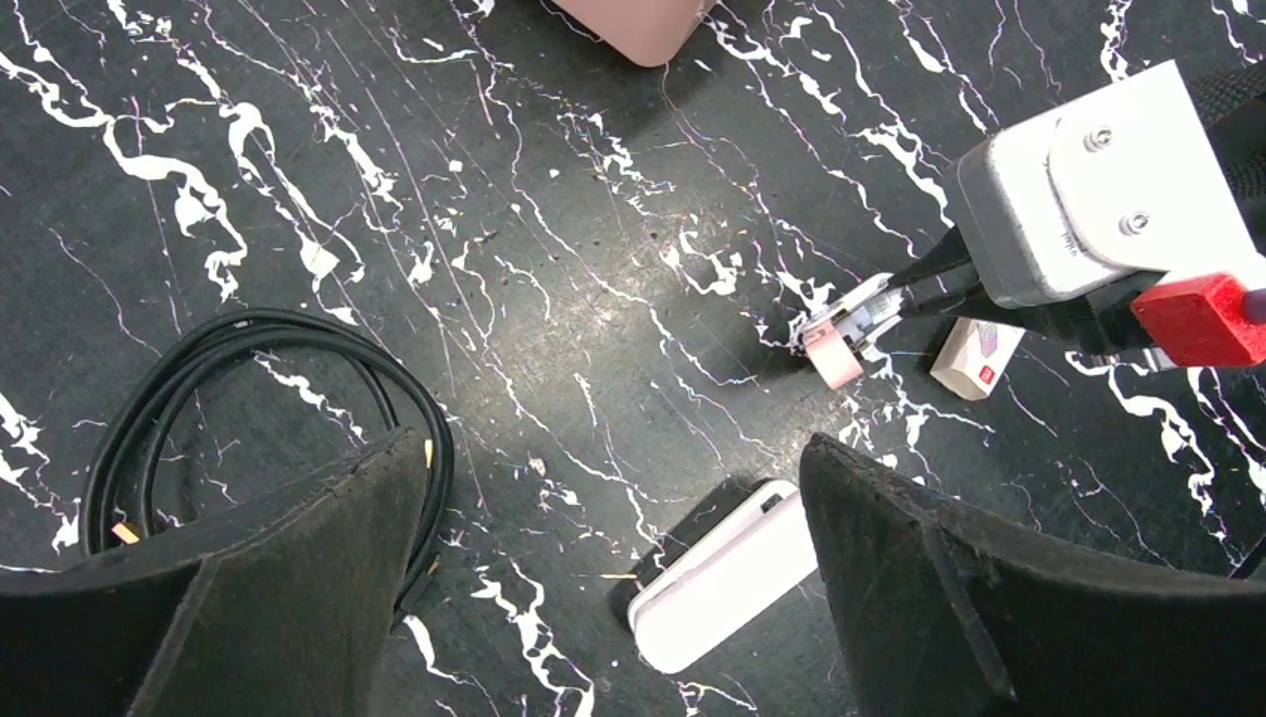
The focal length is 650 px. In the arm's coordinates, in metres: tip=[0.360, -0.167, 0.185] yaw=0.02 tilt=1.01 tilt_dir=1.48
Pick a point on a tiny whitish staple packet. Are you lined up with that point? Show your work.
Tiny whitish staple packet: at (983, 342)
Going straight down, the gripper lands at: (558, 442)
Gap right in the picture: about 0.217 m
Gap up in the picture: about 0.051 m
Picture right, in the arm's axes = (cos(yaw), sin(yaw)) = (cos(0.02), sin(0.02)) = (1.000, 0.020)
Picture up, in the arm's axes = (-sin(yaw), cos(yaw)) = (-0.020, 1.000)
Move = gap right * picture right + gap up * picture up = 0.217 * (1.000, 0.020) + 0.051 * (-0.020, 1.000) = (0.216, 0.055) m
Goal = tip + move = (0.360, -0.167) + (0.216, 0.055) = (0.576, -0.112) m
Distance to move = sqrt(0.216^2 + 0.055^2) = 0.223 m
Lined up (within 0.02 m)? 0.223 >= 0.02, so no
